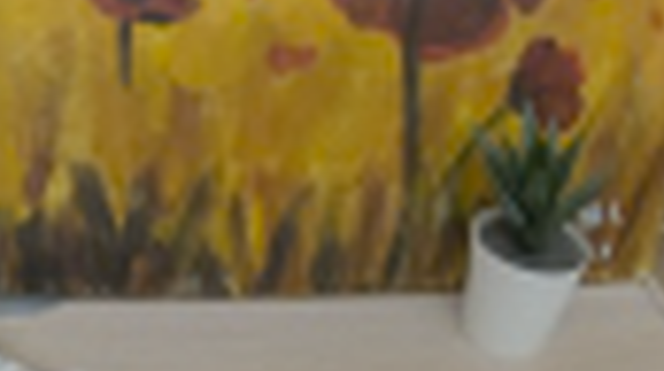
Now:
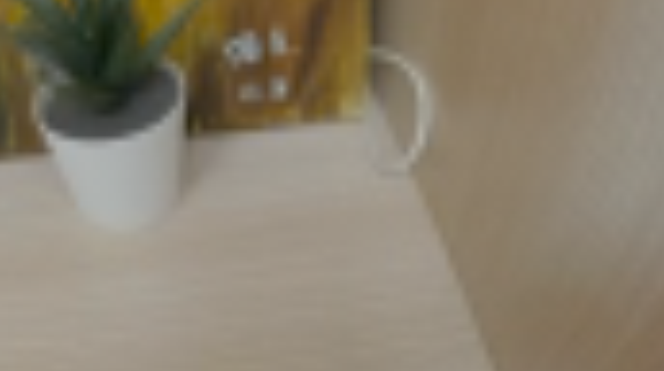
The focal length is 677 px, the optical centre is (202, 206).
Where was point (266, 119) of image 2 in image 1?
[589, 277]
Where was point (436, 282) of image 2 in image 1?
out of view
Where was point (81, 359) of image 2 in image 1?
out of view
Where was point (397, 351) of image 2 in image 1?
out of view
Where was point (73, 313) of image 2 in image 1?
out of view
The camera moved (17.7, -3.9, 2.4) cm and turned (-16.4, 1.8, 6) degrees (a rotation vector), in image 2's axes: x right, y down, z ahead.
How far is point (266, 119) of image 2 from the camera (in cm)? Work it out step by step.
In image 1: (589, 277)
Lens distortion: too large to triangulate
Estimated depth ~ 31.5 cm
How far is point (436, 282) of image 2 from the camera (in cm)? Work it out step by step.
In image 1: out of view, so can't triangulate
Estimated depth ~ 25.8 cm
